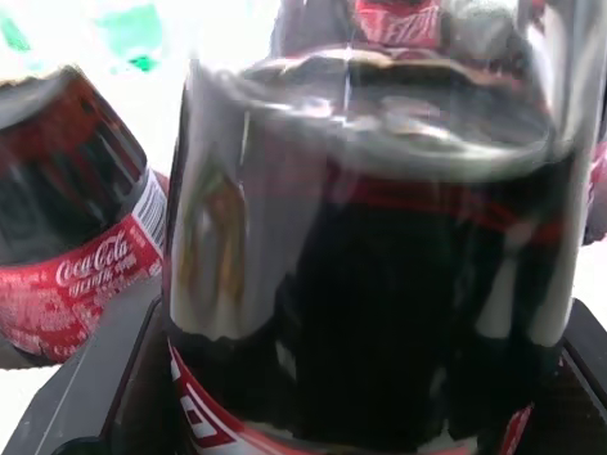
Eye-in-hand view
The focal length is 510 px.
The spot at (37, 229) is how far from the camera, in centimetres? Approx. 8.8 cm.
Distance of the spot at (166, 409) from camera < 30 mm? Nope.
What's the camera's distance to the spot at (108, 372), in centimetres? Approx. 6.4 cm.
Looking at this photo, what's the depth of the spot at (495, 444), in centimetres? Approx. 6.3 cm.
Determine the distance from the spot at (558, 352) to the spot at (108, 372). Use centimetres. Approx. 5.8 cm.
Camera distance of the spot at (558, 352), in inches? Approx. 2.6 in.
